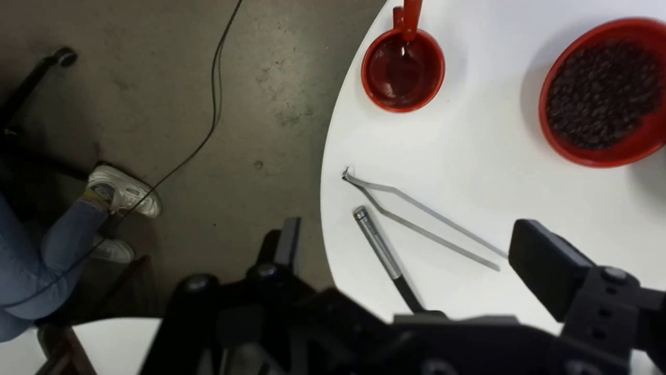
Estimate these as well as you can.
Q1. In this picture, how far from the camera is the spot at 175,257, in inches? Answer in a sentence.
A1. The range from the camera to the spot at 175,257 is 62.1 in.

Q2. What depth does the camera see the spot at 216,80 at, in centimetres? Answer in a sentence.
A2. The camera is separated from the spot at 216,80 by 130.9 cm.

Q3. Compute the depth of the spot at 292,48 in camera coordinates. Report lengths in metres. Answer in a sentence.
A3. Looking through the camera, the spot at 292,48 is about 1.236 m away.

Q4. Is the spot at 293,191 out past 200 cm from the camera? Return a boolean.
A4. False

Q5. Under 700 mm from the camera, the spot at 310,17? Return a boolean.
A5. False

